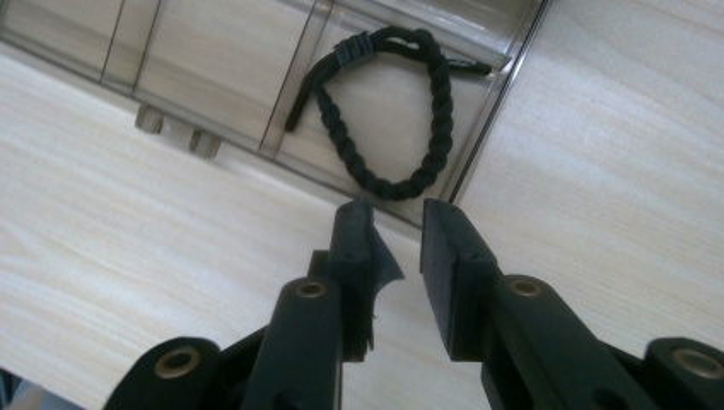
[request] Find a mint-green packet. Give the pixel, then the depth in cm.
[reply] No mint-green packet in view.
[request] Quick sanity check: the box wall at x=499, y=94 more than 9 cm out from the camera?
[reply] Yes.
